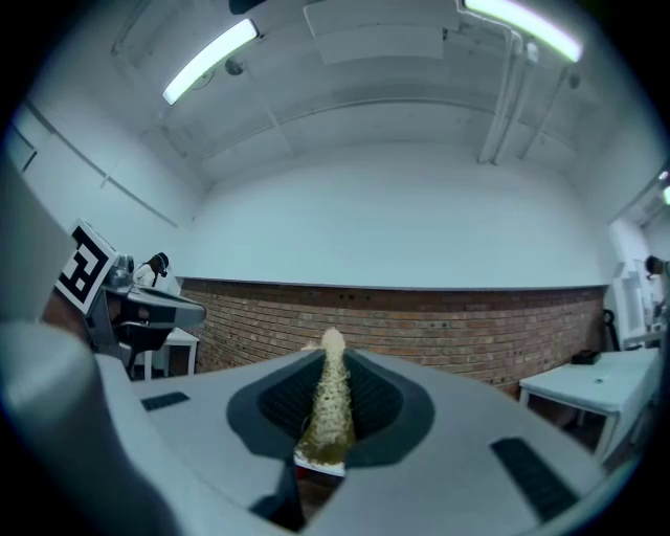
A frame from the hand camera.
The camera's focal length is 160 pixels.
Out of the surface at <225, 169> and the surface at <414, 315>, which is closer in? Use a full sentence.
In this photo, of the surface at <225, 169> and the surface at <414, 315>, the one closer to the camera is the surface at <414, 315>.

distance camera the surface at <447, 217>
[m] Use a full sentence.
From the viewpoint of this photo, the surface at <447, 217> is 1.01m away.

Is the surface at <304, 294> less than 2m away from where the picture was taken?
yes

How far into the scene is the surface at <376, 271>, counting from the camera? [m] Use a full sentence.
From the lens, the surface at <376, 271> is about 1.01m away.

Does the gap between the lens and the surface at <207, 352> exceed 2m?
no

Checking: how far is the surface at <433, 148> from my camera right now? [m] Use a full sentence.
The depth of the surface at <433, 148> is 1.29m.

